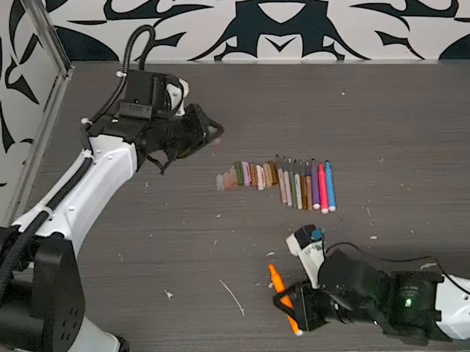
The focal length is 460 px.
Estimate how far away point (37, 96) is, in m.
1.15
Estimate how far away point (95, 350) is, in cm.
60.5
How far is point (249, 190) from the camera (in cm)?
99.1
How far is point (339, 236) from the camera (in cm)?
94.7
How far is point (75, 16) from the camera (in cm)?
114.6
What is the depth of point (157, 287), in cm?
86.4
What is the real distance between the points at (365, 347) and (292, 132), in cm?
47.8
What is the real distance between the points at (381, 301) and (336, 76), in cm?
74.8
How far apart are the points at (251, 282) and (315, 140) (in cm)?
36.1
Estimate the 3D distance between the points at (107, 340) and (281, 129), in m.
0.60
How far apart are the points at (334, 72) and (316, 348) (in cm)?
71.2
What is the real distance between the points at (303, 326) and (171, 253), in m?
0.34
